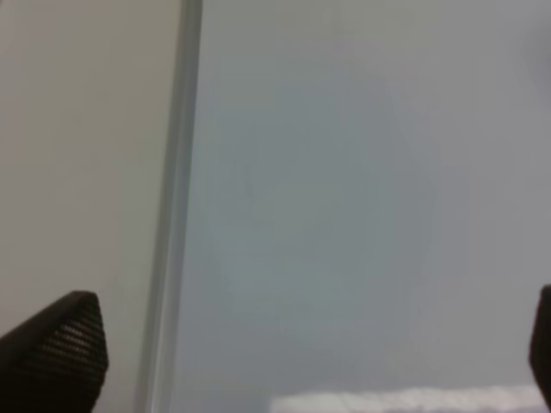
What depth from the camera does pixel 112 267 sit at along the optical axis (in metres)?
0.384

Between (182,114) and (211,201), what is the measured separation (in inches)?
3.20

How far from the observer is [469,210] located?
1.337 feet

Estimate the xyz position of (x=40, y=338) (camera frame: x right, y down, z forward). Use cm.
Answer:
(-4.4, 2.6, 10.0)

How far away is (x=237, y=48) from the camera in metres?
0.461

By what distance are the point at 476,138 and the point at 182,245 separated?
0.821 ft

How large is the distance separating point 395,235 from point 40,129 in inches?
11.05

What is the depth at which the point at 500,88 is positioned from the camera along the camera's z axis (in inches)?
17.56

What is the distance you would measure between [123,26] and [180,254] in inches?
8.12

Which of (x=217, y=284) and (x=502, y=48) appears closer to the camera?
(x=217, y=284)

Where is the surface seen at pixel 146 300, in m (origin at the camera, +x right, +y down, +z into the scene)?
(-0.092, 0.070, 0.379)

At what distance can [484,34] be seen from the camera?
46.6 cm

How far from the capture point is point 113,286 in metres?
0.380

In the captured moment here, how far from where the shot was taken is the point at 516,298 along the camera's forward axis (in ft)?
1.258

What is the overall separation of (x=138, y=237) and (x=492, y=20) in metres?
0.361

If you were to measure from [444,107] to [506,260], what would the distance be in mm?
134

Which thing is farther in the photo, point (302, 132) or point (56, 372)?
point (302, 132)

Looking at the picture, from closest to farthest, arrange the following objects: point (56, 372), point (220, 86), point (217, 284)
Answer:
point (56, 372) < point (217, 284) < point (220, 86)

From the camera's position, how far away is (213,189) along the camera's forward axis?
0.411 meters

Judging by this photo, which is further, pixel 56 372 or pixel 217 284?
pixel 217 284

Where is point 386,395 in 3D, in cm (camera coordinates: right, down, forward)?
(7.6, 13.0, 35.9)

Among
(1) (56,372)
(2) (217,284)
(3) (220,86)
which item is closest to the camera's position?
(1) (56,372)

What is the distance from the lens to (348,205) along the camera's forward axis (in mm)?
408
